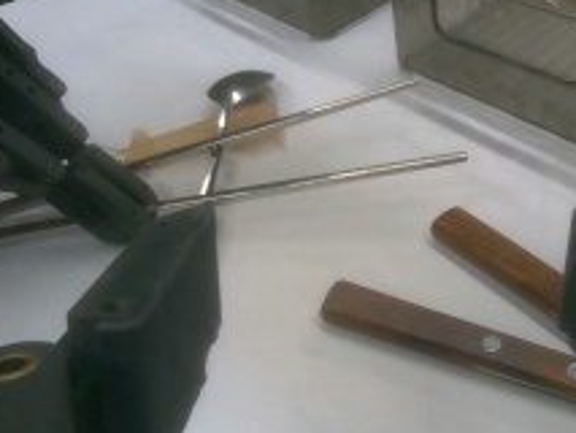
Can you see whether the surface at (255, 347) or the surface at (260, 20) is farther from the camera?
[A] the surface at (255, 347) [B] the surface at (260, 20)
B
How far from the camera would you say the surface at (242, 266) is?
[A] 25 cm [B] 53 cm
A
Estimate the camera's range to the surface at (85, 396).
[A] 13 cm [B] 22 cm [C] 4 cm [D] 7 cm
D
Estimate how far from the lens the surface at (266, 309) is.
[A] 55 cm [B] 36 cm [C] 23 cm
C
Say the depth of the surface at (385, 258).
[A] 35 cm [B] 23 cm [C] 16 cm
B
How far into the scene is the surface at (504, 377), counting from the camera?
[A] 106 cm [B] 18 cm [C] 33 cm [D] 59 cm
B
